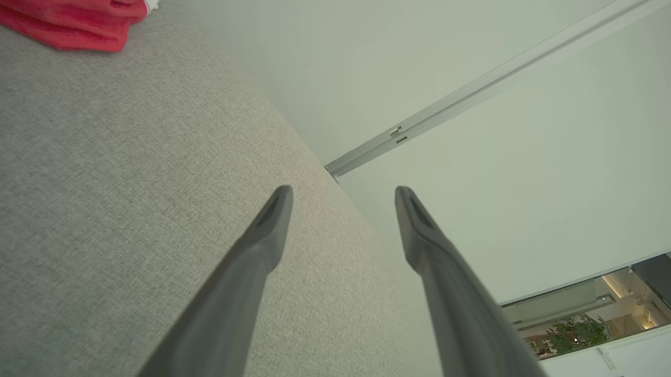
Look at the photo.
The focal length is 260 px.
- Is pixel column 248, row 95 located more distant from the camera compared to the plant at pixel column 576, row 335? True or false?
- False
- At what distance from the camera does pixel column 624, row 192 appear? Roughly is fine.
- 83 centimetres
- Is the camera more than 200 centimetres away from pixel column 501, row 294? True or false?
- False
- Which is closer to the camera if you compare pixel column 386, row 228 and pixel column 276, row 290?
- Pixel column 276, row 290
- Please determine how far apart the plant at pixel column 576, row 335 and pixel column 276, row 290 are. Roughly is fine.
- 493 centimetres
